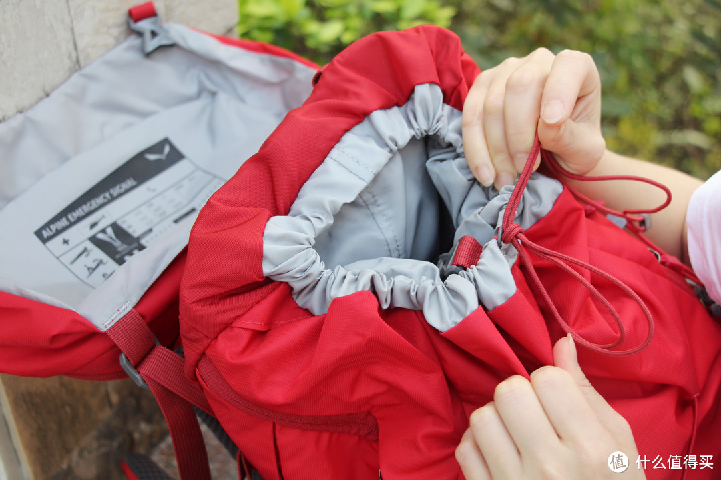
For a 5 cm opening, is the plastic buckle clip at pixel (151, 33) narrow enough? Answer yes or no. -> Yes.
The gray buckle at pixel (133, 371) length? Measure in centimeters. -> 3 cm.
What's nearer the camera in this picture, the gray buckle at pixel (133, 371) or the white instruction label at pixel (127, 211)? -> The gray buckle.
